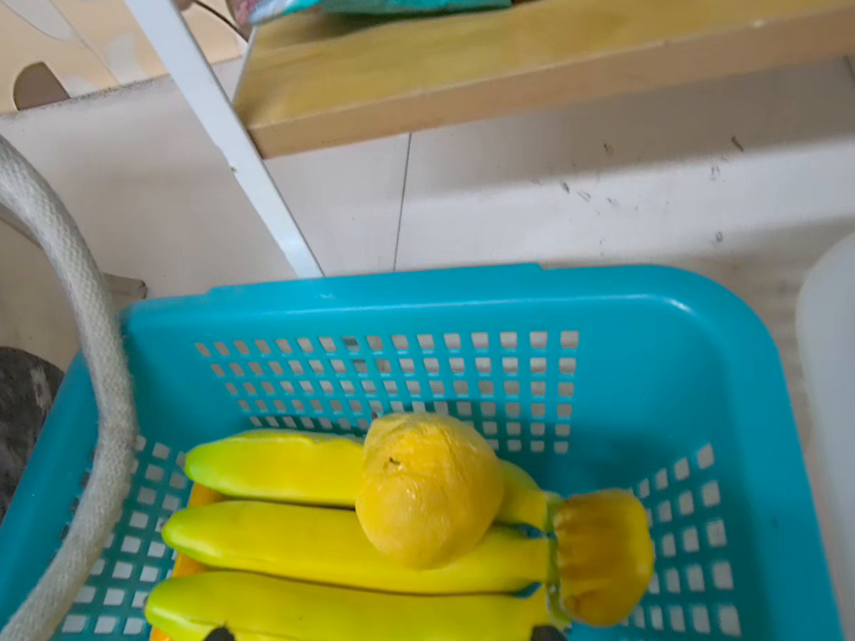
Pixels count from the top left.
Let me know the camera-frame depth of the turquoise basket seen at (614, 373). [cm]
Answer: 17.2 centimetres.
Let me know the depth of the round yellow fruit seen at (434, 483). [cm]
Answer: 15.8 centimetres.
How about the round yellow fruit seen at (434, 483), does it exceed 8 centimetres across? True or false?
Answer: False.
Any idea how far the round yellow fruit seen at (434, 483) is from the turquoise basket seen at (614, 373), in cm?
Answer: 7.8 centimetres.
